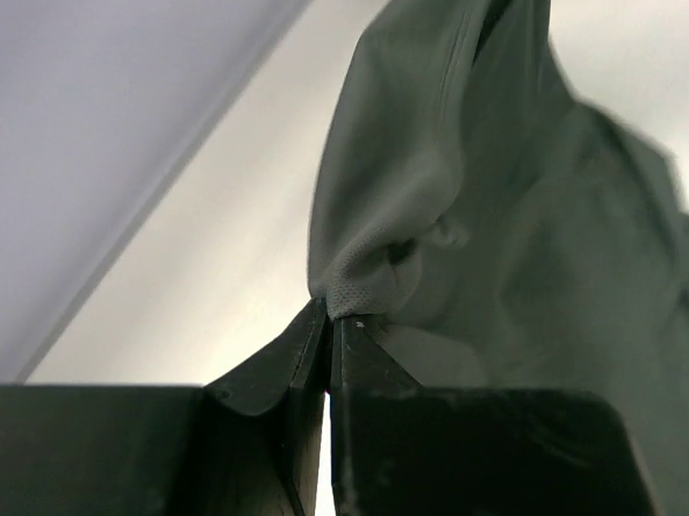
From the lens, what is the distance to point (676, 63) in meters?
0.448

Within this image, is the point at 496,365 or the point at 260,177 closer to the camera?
the point at 496,365

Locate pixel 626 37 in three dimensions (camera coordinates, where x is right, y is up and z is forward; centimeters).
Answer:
(29.7, 23.2, 47.0)

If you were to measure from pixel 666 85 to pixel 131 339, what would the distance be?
0.655 m

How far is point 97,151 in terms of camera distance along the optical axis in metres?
0.533

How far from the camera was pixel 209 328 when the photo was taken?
1.743ft

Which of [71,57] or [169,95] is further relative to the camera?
[169,95]

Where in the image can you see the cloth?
(468, 205)

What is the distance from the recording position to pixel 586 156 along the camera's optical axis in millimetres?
432

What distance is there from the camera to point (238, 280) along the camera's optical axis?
536 mm

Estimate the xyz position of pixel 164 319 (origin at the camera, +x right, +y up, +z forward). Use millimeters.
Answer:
(-220, -74, 555)

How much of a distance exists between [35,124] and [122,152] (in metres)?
0.103

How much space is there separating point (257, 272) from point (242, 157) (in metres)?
0.157

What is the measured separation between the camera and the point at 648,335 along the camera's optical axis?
0.378 metres

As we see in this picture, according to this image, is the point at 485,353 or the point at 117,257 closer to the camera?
the point at 485,353

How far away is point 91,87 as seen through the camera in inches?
19.28

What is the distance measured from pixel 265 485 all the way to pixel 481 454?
0.117 ft

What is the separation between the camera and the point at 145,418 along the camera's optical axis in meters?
0.033
